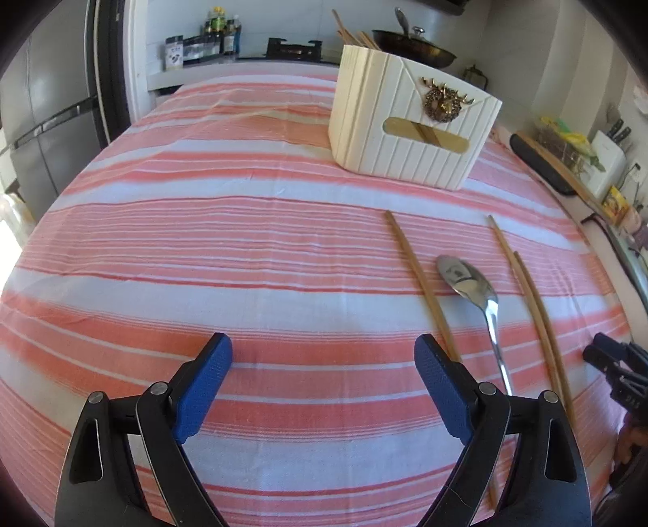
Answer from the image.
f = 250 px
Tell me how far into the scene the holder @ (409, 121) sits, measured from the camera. 18.7 cm
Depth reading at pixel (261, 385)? 10.5 cm
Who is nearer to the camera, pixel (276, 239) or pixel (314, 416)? Pixel (314, 416)
